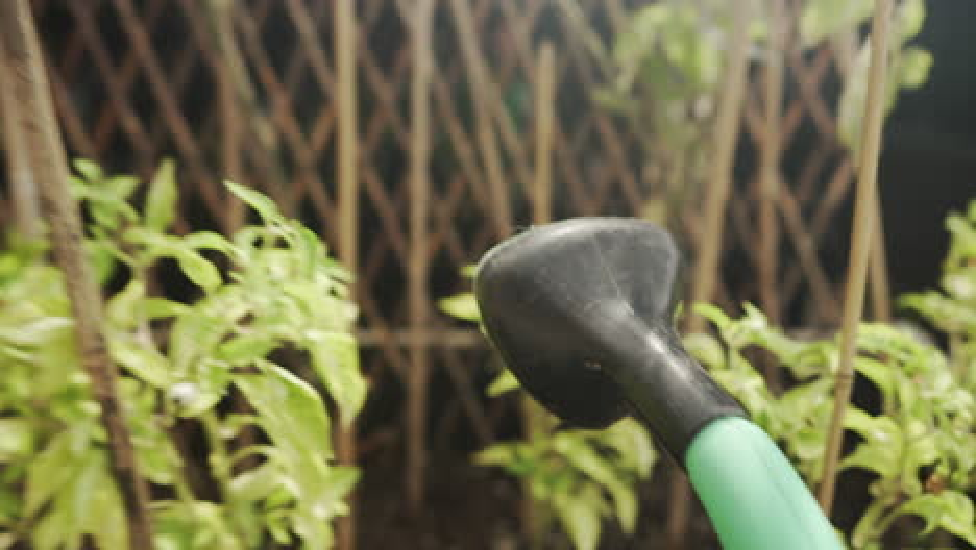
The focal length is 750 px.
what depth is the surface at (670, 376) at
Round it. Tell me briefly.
Roughly 32 cm.
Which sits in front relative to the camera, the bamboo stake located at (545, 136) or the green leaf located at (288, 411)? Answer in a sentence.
The green leaf is nearer the lens.
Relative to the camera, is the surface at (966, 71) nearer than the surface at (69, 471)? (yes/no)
No
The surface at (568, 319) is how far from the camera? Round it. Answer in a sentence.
The camera is 34 cm from the surface at (568, 319).
